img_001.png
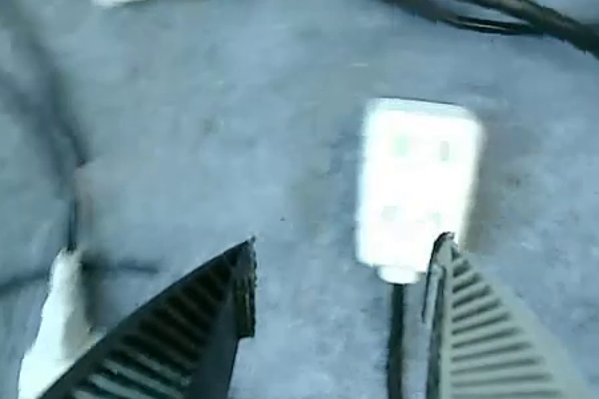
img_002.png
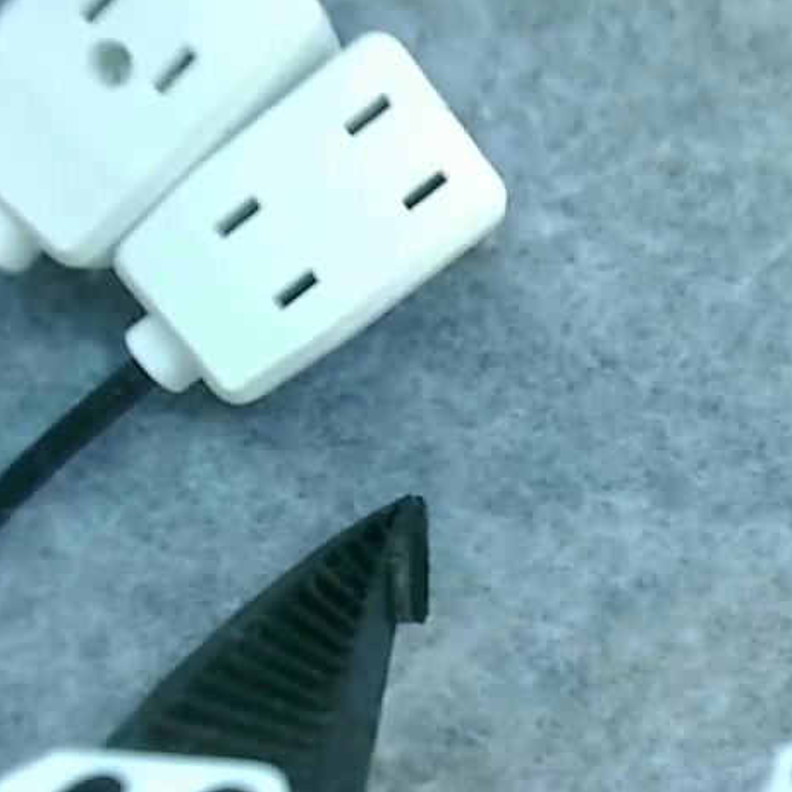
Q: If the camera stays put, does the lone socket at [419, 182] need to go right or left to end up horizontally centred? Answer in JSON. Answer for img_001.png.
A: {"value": "left"}
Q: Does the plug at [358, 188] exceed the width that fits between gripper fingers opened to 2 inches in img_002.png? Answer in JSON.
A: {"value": false}
